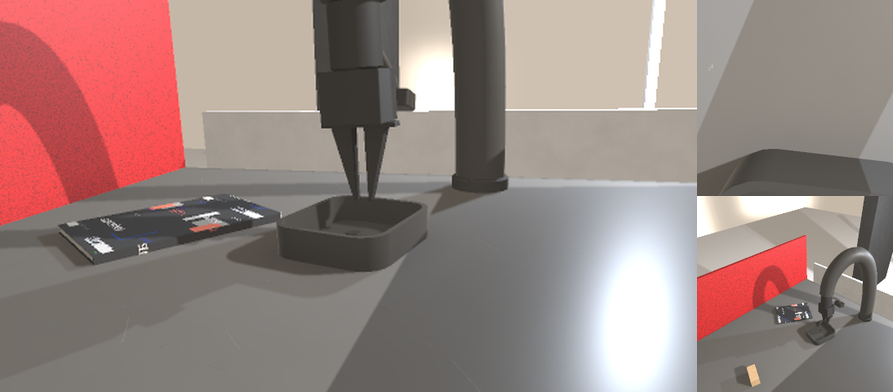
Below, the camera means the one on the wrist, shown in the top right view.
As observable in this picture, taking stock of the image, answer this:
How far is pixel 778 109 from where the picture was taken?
0.480 ft

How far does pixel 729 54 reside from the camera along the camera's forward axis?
0.460 feet

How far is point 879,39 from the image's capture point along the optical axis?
5.11 inches

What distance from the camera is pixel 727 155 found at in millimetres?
158

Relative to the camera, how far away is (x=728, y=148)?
156mm

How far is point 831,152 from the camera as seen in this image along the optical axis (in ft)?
0.494

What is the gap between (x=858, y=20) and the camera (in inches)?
5.05

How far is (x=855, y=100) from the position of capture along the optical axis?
0.460 ft

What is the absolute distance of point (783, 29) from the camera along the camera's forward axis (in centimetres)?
13.3
